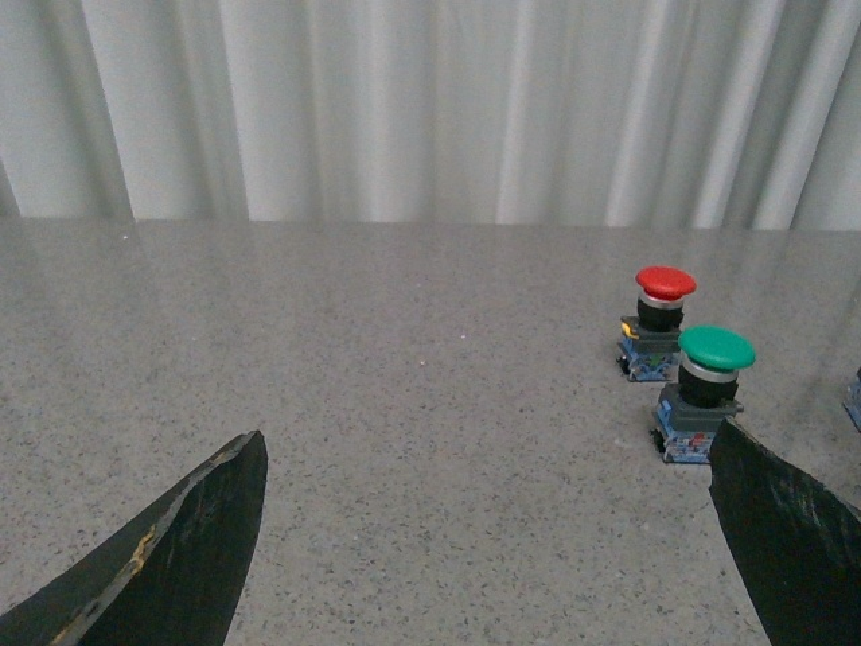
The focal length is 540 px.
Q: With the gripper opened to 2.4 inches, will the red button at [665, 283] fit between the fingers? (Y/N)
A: Y.
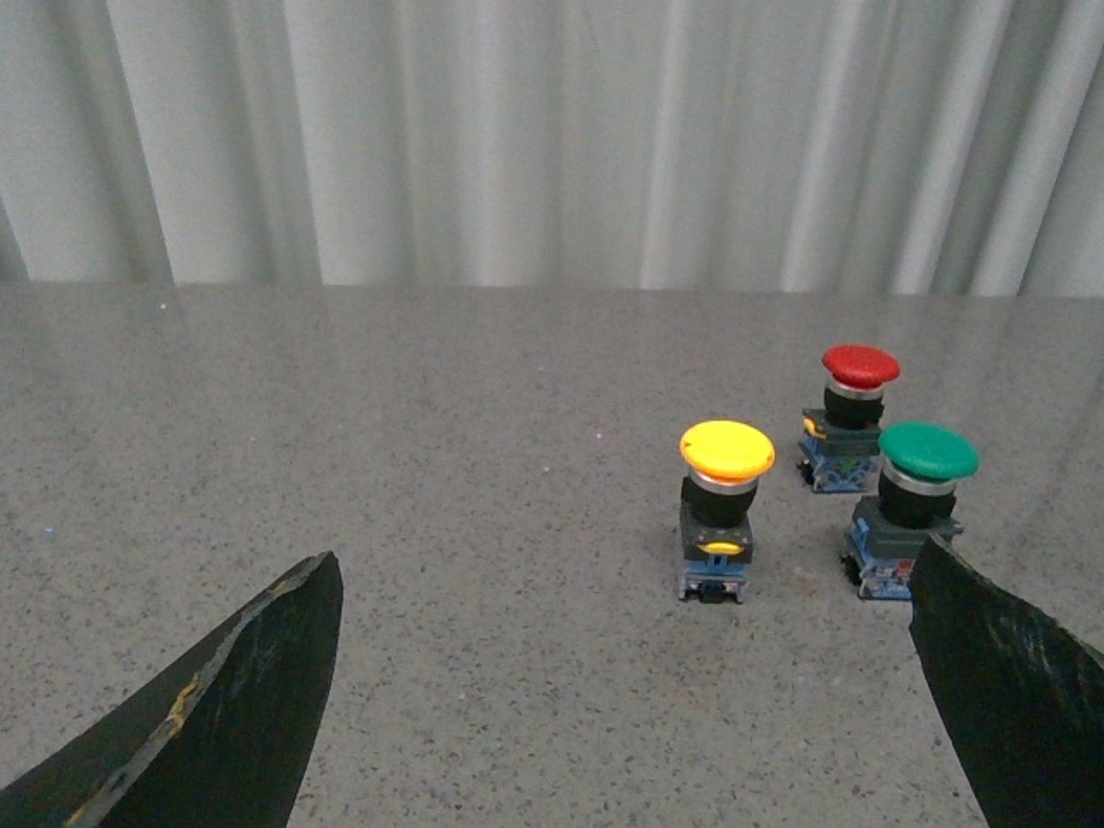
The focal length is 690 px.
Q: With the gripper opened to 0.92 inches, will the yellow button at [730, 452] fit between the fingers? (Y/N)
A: N.
